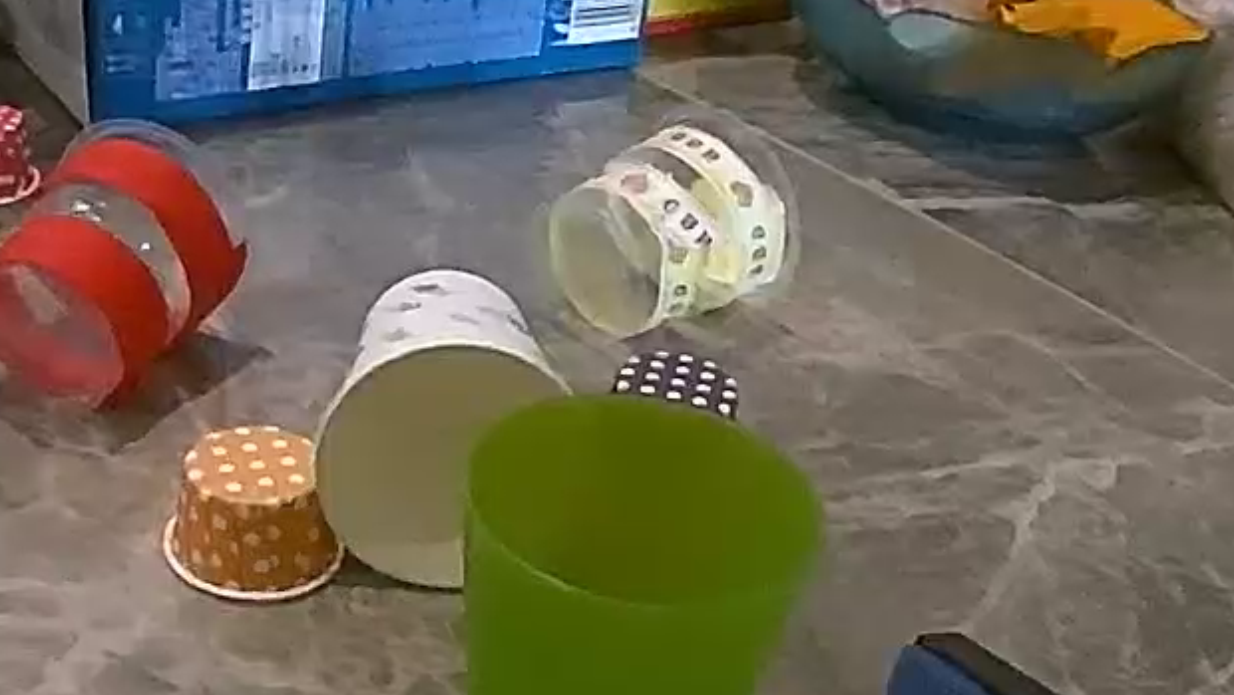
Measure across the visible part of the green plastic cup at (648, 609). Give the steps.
Actual size ≈ 6.4 cm
Opposite edges: (464, 609), (793, 609)
Apparent size = 793 - 464 = 329 px
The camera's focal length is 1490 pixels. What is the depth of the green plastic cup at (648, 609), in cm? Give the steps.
Depth = focal length · actual size / apparent size = 1490 · 6.4 / 329 = 29.0 cm
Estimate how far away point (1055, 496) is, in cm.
44.2
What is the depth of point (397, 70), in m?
0.703
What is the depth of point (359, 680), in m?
0.356
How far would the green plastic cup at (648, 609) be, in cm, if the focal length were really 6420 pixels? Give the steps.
Depth = focal length · actual size / apparent size = 6420 · 6.4 / 329 = 124.9 cm
